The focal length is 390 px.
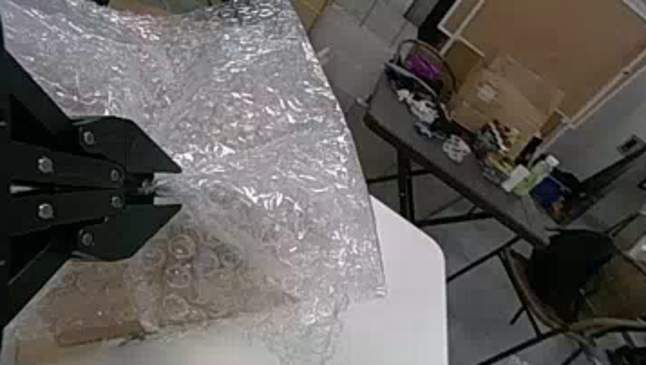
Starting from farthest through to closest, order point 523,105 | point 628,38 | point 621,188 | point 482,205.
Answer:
point 621,188 > point 628,38 > point 523,105 > point 482,205

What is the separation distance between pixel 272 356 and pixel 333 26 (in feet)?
10.418

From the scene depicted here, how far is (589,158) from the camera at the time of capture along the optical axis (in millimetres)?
4087

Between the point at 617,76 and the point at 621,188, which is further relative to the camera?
the point at 621,188

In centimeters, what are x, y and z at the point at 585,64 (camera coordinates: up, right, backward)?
(92.4, 204.2, -296.0)

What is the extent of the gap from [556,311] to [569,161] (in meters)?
3.140

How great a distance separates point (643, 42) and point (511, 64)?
209.4 cm

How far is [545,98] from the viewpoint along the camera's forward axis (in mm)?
1616

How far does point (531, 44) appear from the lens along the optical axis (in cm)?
296.6

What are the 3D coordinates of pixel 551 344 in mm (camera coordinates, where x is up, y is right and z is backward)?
(-983, 1381, -2298)

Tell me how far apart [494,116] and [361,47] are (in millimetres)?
1849

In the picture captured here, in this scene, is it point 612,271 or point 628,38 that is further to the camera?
point 628,38

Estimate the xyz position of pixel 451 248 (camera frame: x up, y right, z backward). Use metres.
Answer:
(-0.429, 0.834, -2.510)

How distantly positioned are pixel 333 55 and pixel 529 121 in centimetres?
201.4

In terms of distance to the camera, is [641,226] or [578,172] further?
[578,172]

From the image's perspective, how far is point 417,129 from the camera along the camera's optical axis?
136.6 cm

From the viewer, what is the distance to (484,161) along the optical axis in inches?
56.32

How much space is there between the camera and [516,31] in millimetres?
2944

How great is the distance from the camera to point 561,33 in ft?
9.466

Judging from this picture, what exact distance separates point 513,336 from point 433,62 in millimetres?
2096

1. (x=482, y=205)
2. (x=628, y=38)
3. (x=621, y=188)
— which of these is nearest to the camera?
(x=482, y=205)

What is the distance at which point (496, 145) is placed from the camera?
57.74 inches

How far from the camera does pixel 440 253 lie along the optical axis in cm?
70.1
